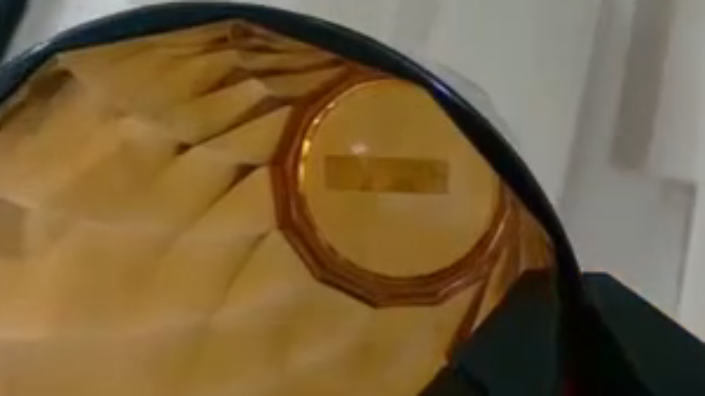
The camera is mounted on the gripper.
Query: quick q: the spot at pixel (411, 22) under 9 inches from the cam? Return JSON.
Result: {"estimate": false}
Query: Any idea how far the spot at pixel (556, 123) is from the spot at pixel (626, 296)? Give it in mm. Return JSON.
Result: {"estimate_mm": 231}
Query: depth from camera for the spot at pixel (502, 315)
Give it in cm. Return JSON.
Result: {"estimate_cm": 8.8}
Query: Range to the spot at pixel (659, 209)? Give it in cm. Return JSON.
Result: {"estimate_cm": 33.5}
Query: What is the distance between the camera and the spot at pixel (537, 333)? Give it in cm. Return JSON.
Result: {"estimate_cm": 8.1}
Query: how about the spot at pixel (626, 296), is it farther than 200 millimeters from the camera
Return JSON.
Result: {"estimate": false}
